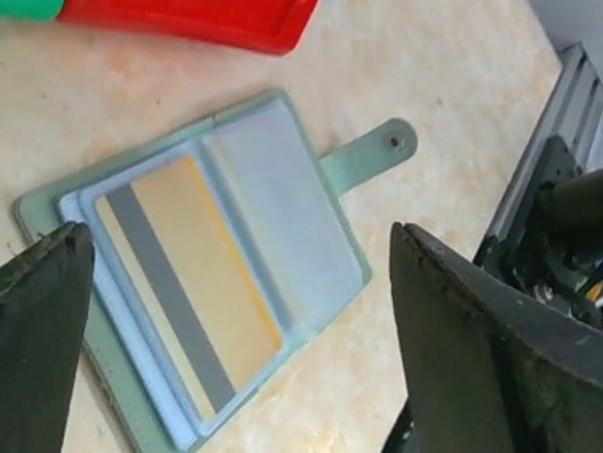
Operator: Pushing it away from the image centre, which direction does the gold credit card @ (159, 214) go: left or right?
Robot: Left
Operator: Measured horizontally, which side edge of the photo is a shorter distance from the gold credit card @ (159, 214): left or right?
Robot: Left
